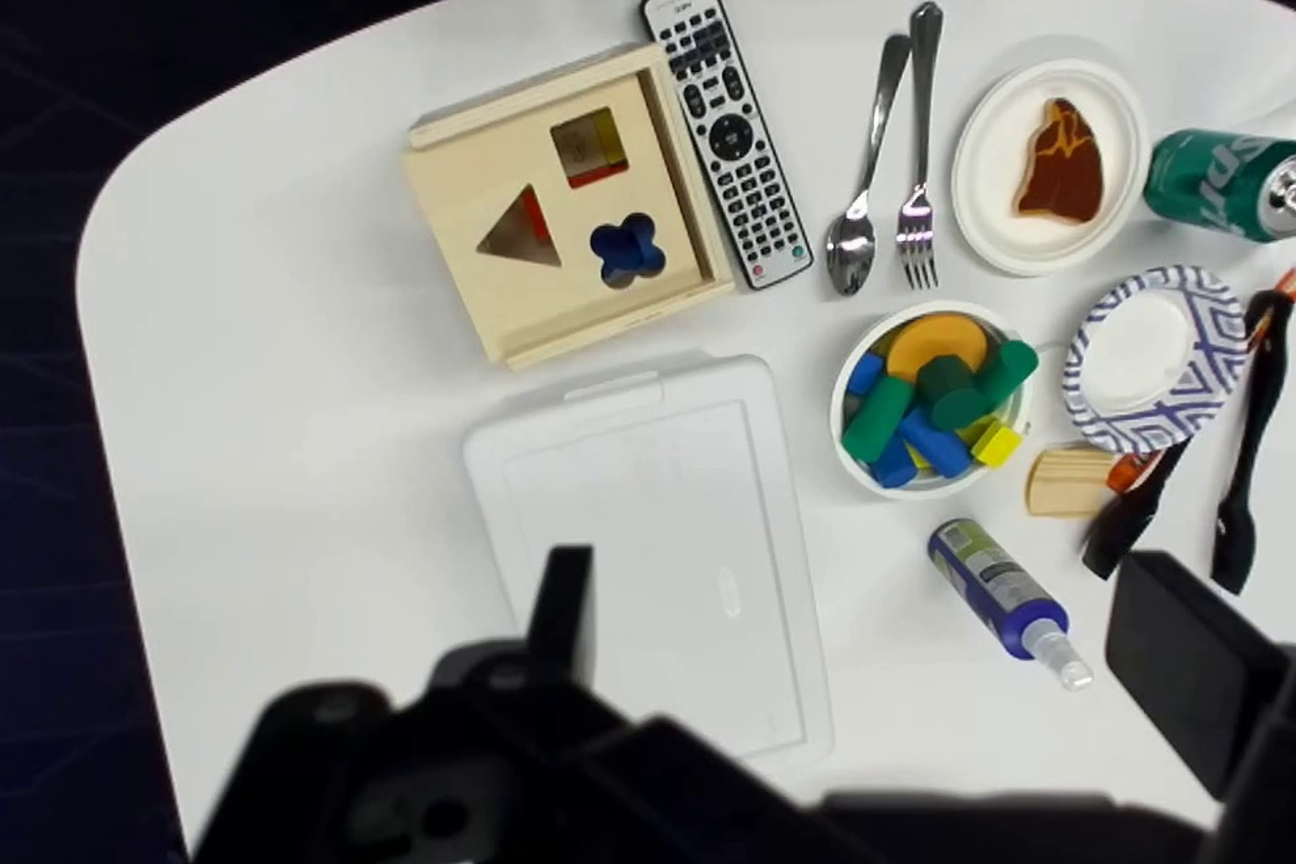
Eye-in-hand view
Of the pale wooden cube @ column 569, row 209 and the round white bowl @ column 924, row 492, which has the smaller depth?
the pale wooden cube

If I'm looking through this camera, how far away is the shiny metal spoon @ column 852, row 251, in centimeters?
approx. 67.9 centimeters

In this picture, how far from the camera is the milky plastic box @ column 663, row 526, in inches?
approx. 25.1 inches

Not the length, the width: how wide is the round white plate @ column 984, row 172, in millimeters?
approx. 150 millimeters

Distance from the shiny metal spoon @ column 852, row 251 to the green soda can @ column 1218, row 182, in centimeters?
approx. 23.9 centimeters

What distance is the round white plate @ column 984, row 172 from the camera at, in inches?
approx. 27.1 inches

